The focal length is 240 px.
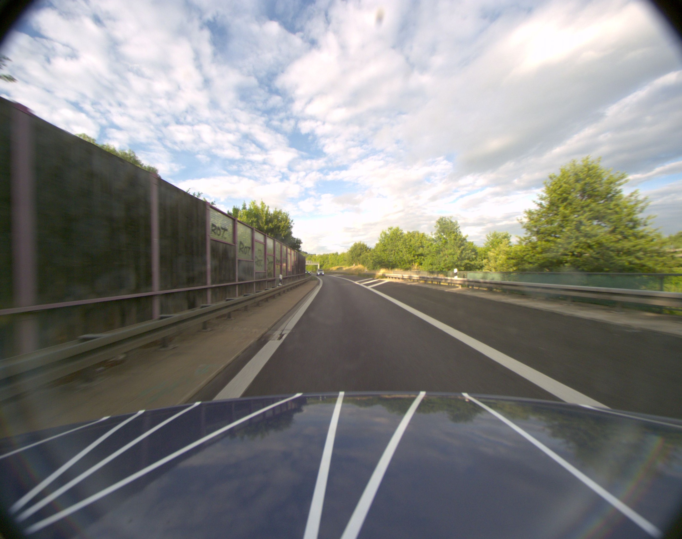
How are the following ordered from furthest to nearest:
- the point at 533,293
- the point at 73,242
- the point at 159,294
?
the point at 533,293, the point at 159,294, the point at 73,242

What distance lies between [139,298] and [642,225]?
748 inches

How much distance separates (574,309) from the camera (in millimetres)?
7033

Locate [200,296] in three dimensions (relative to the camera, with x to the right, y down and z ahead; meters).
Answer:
(-3.82, 0.66, 6.46)

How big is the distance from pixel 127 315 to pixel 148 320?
50cm

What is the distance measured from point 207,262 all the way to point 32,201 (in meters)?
3.92

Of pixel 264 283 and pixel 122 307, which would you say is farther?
pixel 264 283

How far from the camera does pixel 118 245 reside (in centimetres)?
405

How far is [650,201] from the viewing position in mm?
9858

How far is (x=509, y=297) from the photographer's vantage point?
31.9ft

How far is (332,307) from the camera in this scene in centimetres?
1037

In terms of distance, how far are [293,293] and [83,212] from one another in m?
12.7

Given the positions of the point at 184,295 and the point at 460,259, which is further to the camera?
the point at 460,259

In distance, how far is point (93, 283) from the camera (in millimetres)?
3655

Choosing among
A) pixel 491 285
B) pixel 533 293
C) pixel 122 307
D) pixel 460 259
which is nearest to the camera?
pixel 122 307

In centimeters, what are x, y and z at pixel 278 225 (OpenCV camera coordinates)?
(-690, -508, 2588)

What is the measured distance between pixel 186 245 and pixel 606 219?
16.9 metres

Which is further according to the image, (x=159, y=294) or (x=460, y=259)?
(x=460, y=259)

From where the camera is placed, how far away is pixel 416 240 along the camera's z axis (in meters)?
60.7

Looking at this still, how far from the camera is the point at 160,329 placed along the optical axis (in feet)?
14.3

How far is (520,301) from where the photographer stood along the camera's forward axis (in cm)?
861

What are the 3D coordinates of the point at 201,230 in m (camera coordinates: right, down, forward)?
(-3.82, -1.12, 6.48)

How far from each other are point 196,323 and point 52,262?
2.32 m
